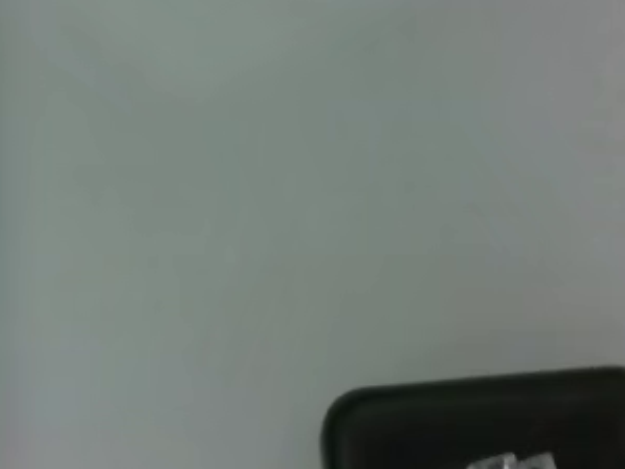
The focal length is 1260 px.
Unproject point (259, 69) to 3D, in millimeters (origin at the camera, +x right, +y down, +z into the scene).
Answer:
(-12, -38, 290)

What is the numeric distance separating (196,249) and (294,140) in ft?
0.111

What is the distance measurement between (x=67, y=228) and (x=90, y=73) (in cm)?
3.8

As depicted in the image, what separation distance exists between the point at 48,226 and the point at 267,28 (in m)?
0.069

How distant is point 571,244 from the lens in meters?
0.279

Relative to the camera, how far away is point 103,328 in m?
0.267

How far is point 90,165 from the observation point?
0.280m

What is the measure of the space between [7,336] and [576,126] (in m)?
0.134

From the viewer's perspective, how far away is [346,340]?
0.268 m

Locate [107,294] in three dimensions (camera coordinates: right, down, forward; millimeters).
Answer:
(-44, 13, 270)

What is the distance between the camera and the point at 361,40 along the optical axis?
294 millimetres

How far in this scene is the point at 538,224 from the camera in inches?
11.04

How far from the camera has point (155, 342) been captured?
0.267 m

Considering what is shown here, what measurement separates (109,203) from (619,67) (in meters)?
0.120

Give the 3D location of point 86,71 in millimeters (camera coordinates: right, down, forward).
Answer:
(-52, -38, 288)

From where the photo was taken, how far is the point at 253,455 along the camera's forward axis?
0.259 metres

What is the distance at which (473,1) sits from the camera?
0.983 feet

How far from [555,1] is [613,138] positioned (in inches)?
1.44
